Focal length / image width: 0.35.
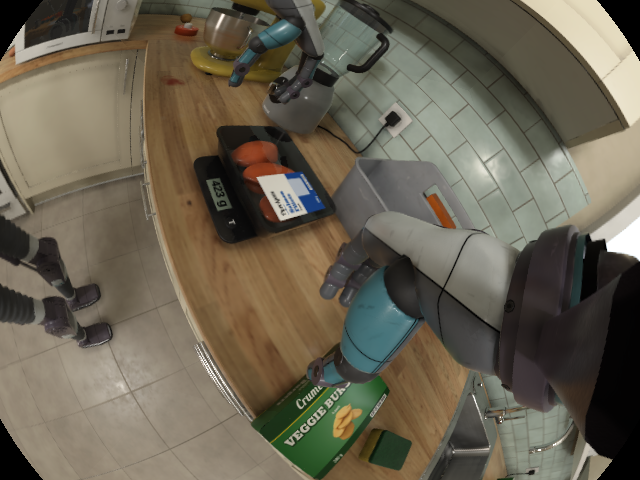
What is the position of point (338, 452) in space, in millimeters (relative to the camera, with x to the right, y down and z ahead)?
(25, 284, 198)

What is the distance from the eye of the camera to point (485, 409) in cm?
47.9

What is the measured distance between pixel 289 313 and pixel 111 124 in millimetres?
1192

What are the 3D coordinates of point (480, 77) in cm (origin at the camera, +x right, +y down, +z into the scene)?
(42.6, -43.2, 36.1)

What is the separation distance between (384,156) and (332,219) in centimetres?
34.0

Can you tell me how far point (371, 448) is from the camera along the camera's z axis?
233 mm

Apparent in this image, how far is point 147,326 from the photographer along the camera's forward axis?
783 millimetres

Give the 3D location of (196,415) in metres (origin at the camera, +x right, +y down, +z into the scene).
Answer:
(-0.592, 0.842, 0.703)

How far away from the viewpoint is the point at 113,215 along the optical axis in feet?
2.85

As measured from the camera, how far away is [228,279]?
0.915ft

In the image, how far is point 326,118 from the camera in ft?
2.29

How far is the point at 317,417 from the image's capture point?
21.5 centimetres

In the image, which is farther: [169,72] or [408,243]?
[169,72]

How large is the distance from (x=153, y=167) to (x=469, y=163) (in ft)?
2.31

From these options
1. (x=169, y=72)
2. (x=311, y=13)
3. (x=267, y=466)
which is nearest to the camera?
(x=311, y=13)

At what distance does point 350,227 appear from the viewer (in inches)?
17.58

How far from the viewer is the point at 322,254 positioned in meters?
0.40

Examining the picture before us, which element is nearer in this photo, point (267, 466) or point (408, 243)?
point (408, 243)

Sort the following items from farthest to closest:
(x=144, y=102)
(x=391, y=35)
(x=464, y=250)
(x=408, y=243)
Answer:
(x=391, y=35) → (x=144, y=102) → (x=408, y=243) → (x=464, y=250)

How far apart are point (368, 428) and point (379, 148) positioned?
72.4 centimetres

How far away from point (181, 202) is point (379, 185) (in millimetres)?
411

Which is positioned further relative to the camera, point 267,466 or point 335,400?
point 267,466

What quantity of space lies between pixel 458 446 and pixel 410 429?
26.54 inches
